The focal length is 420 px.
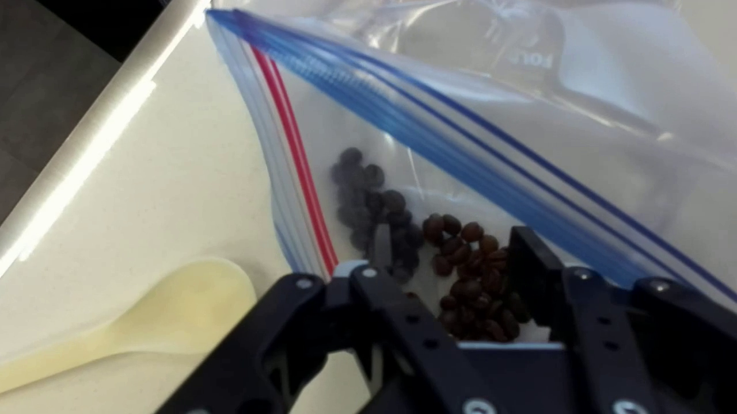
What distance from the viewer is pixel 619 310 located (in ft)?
0.328

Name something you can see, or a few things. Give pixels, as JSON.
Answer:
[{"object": "clear bag", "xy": [587, 154]}]

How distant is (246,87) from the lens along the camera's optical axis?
0.595 feet

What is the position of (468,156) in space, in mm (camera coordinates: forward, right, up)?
(189, 43, 24)

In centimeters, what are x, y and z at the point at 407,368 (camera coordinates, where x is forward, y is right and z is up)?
(8.2, 0.7, -3.1)

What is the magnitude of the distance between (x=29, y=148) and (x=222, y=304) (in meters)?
1.149

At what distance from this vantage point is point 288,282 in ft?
0.385

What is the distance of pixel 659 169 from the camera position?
0.200 m

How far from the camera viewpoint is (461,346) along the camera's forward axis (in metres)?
0.097

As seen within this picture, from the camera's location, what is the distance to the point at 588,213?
0.195 metres

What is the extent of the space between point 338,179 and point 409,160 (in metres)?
0.032

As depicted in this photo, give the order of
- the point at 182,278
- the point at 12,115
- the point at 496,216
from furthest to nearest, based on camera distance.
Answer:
1. the point at 12,115
2. the point at 496,216
3. the point at 182,278

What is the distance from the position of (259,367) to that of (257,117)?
0.122 metres

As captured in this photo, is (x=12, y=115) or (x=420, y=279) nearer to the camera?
(x=420, y=279)

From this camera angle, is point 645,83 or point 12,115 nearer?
point 645,83

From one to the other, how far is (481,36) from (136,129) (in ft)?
0.515

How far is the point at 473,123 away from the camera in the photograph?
0.188 metres

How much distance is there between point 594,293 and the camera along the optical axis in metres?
0.112
